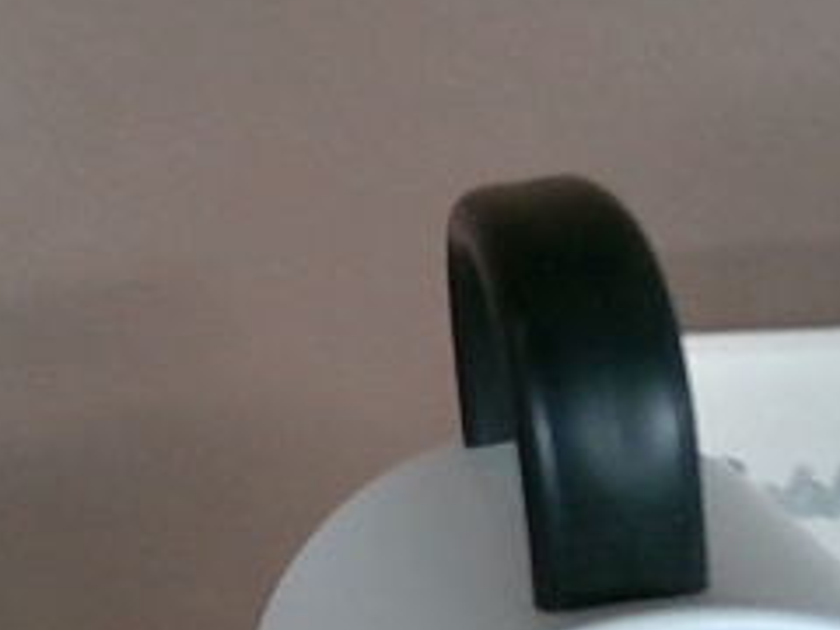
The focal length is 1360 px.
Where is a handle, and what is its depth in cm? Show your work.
Location: (561, 313)
Edges: (548, 181), (601, 605)
Size in the image = √((601 − 548)² + (605 − 181)²) = 427 px
Real size ≈ 4.1 cm
Distance = focal length × real size / size in the image = 1360 × 4.1 / 427 = 13.1 cm
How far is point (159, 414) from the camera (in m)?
0.363
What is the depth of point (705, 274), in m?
0.347
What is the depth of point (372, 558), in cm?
15.9
